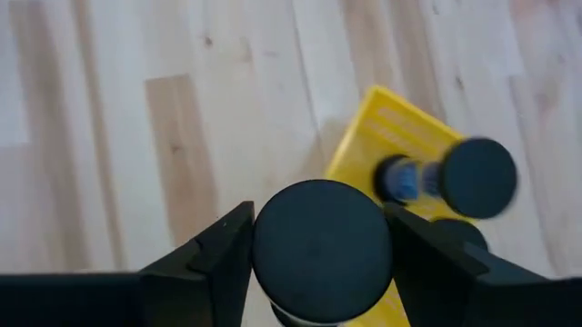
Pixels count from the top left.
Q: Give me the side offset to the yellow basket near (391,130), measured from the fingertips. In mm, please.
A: right by 70
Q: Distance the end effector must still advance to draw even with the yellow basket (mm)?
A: 136
